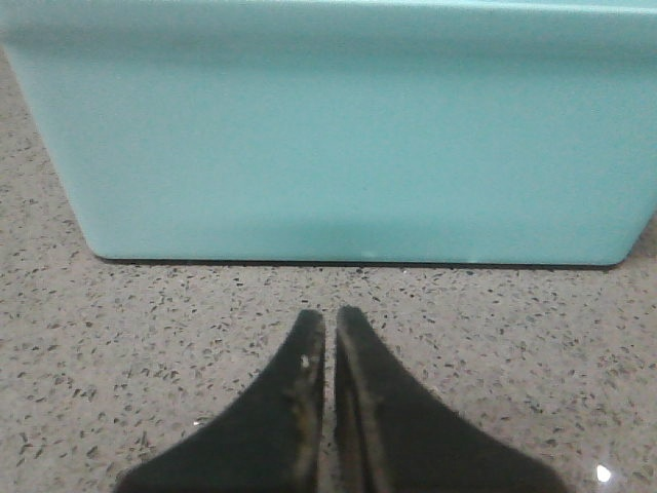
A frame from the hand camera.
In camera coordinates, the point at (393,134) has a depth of 164 millimetres.
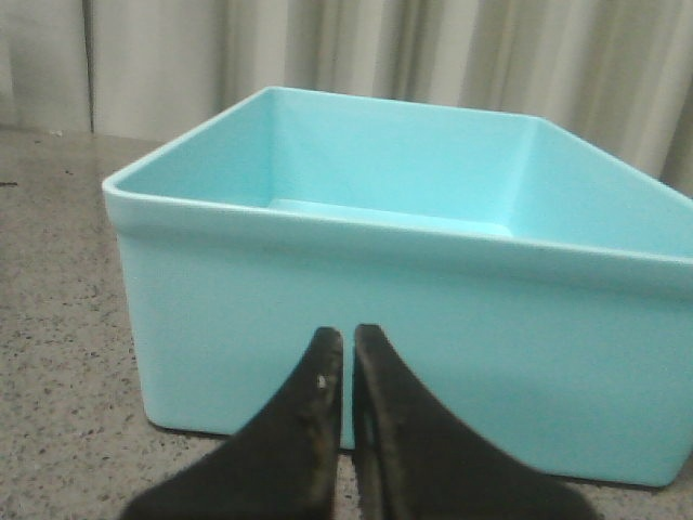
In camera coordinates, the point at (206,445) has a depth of 215 millimetres.
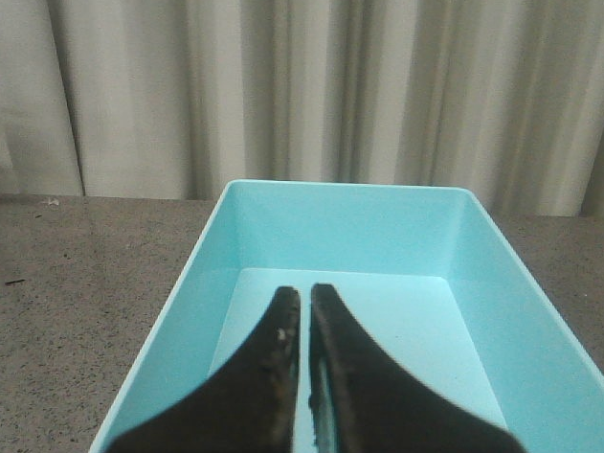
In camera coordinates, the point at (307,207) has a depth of 471 millimetres.
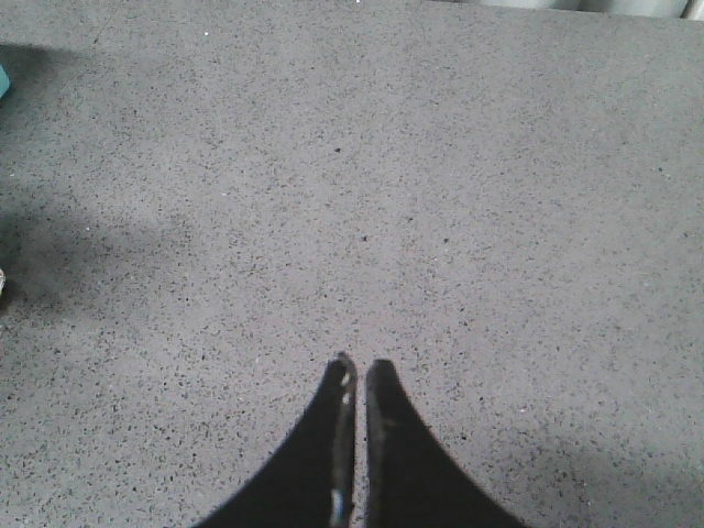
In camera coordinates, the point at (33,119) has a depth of 481 millimetres.
